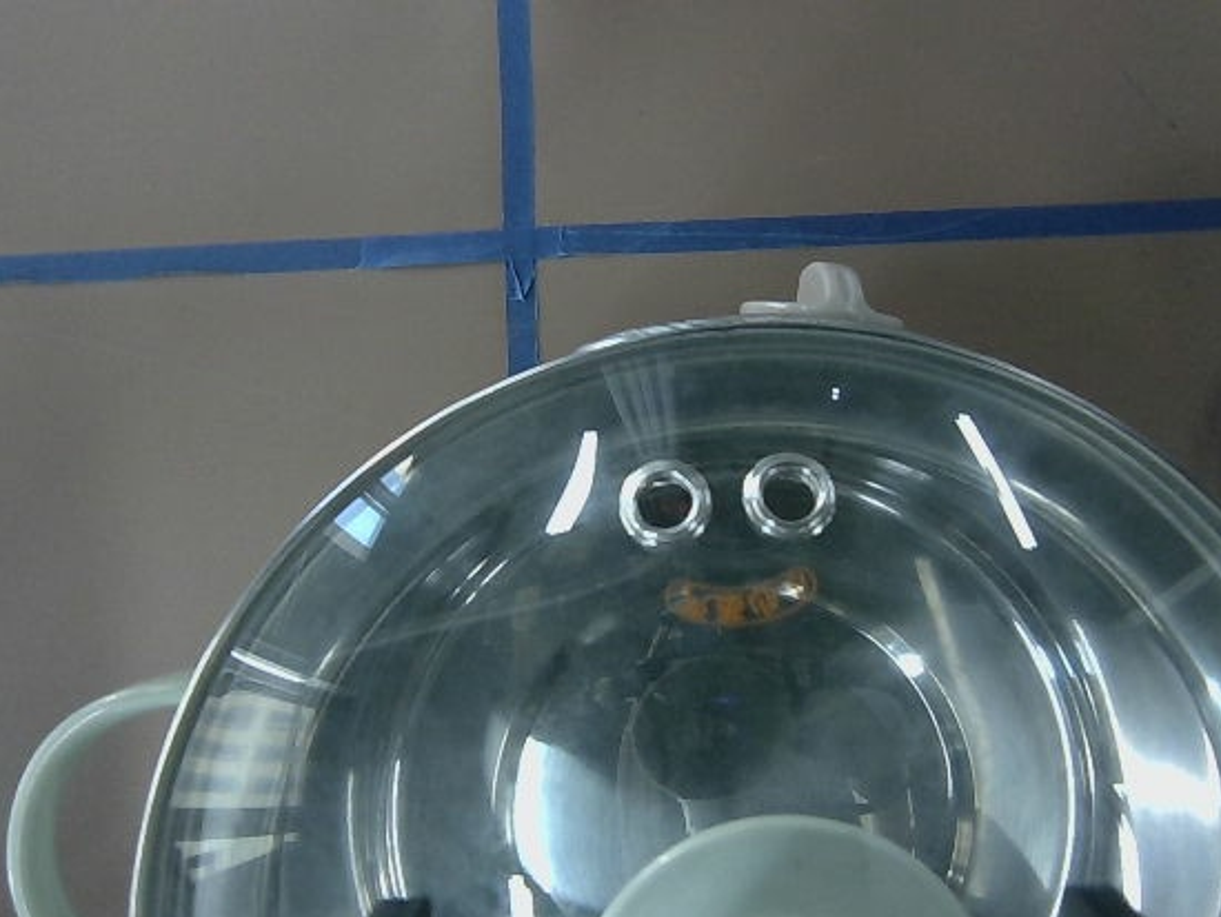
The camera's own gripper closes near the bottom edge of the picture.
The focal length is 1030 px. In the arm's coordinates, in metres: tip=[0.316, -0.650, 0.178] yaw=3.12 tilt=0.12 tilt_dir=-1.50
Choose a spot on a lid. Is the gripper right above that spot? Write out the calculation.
Lid: at (713, 667)
Going straight down, the gripper lands at: (740, 911)
Error right in the image ≈ 0.001 m
Error up in the image ≈ 0.023 m
Image right, in the arm's axes = (cos(yaw), sin(yaw)) = (cos(3.12), sin(3.12)) = (-1.000, 0.022)
Image up, in the arm's axes = (-sin(yaw), cos(yaw)) = (-0.022, -1.000)
Move = error right × image right + error up × image up = 0.001 × (-1.000, 0.022) + 0.023 × (-0.022, -1.000) = (-0.002, -0.023) m
Target = tip + move = (0.316, -0.650) + (-0.002, -0.023) = (0.314, -0.673) m
Length of the move = √((-0.002)² + (-0.023)²) = 0.023 m
Lined up (within 0.02 m)? 0.023 ≥ 0.02, so no
